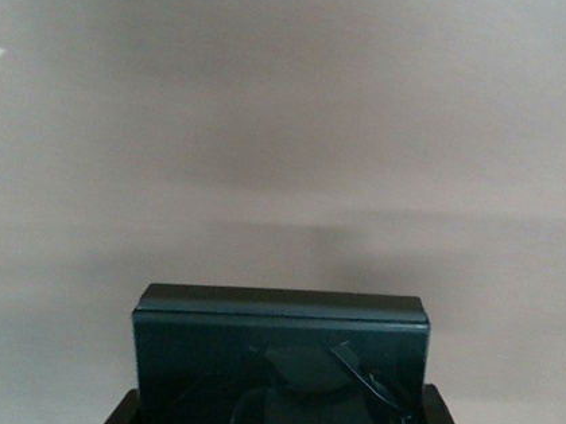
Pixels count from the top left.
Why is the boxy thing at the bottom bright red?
It's not red; it's black.
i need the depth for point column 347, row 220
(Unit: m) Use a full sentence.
In this image, the depth of point column 347, row 220 is roughly 0.187 m.
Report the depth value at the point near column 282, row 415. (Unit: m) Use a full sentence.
The point near column 282, row 415 has a depth from the camera of 0.129 m.
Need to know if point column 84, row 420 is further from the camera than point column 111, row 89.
yes
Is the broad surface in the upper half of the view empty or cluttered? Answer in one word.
Empty
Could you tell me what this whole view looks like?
A plain, pale greyish-beige surface fills most of the view, with soft, blurry shadows across it. At the bottom edge is a dark, boxy object with a glossy front that shows faint reflections, and it may be part of the gripper.
